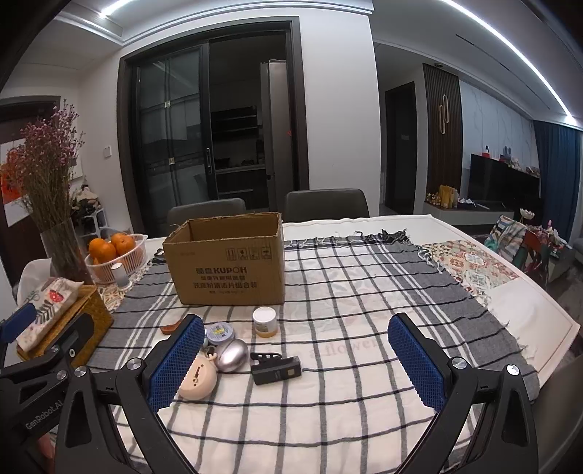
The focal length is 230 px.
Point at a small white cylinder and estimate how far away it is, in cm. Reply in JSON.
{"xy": [264, 316], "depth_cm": 36.1}
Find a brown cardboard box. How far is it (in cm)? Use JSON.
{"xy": [229, 260], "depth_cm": 38.9}
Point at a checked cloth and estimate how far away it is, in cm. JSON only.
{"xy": [353, 414], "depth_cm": 22.7}
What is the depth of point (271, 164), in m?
1.790
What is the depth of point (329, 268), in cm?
56.3
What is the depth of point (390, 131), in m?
3.172
